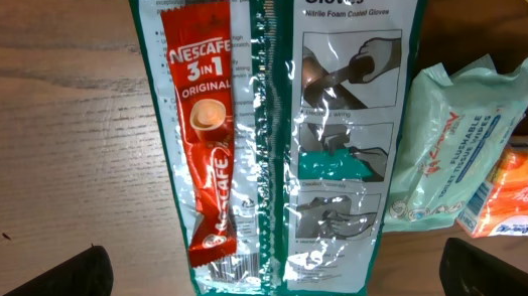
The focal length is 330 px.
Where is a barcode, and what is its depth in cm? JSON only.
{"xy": [235, 268], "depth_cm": 23.3}
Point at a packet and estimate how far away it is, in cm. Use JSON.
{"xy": [466, 106], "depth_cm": 16.7}
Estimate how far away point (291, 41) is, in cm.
15.4
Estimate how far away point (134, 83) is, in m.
0.173
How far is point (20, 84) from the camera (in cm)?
16.6
